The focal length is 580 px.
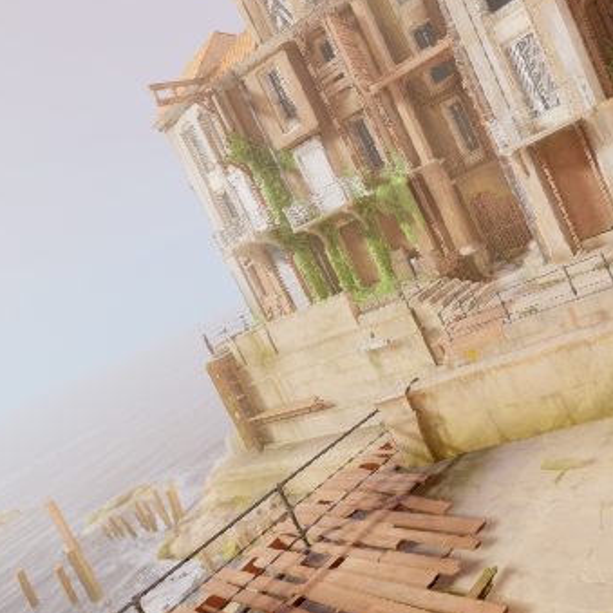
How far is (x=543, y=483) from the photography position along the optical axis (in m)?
6.41

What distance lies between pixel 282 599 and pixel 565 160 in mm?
17544

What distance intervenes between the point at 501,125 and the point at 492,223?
8.24 metres

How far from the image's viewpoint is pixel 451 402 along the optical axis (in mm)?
8100

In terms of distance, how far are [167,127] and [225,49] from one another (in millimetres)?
5532

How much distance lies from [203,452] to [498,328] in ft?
138

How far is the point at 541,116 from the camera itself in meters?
19.2

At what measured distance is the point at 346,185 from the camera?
2611 centimetres

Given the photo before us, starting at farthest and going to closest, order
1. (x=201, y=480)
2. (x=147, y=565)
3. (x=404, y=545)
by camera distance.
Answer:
(x=201, y=480) > (x=147, y=565) > (x=404, y=545)

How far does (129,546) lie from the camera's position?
38.7 m

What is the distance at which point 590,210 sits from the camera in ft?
62.9

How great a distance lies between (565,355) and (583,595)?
3.25m

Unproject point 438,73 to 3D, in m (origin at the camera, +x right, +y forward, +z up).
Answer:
(6.27, 26.15, 10.94)

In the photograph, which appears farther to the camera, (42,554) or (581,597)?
(42,554)

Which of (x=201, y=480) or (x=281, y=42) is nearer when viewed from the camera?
(x=281, y=42)

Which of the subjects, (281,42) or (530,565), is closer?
(530,565)

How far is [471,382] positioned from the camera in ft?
25.8

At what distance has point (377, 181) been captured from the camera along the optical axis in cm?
2707

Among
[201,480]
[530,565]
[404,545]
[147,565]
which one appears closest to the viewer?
[530,565]

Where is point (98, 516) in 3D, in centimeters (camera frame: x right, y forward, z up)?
(-1462, 4543, -1517)

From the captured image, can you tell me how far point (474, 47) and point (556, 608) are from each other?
19.3 meters

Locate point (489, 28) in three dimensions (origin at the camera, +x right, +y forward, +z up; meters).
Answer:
(6.43, 19.23, 9.76)

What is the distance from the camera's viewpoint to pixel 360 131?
2731 cm
